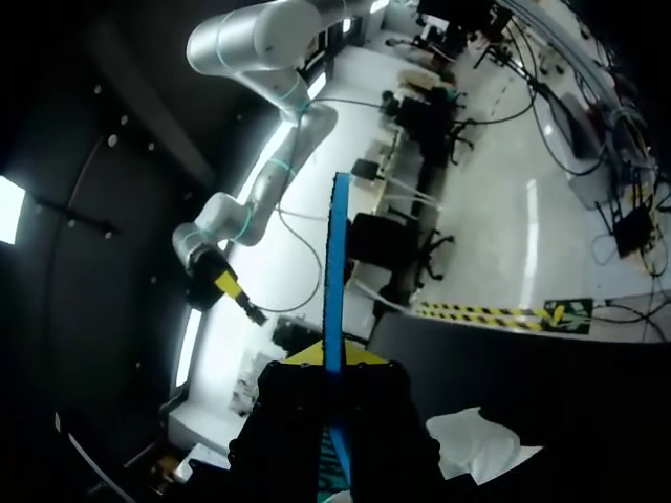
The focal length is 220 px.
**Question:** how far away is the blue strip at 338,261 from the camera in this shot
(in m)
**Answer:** approximately 0.089m

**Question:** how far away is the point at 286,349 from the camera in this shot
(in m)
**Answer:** approximately 2.466m

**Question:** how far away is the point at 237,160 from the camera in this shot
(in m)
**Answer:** approximately 2.863m

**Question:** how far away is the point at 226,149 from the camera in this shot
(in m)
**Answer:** approximately 2.874m

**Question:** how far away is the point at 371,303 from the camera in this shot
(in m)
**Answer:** approximately 2.983m

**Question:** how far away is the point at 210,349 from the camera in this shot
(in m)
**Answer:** approximately 2.831m

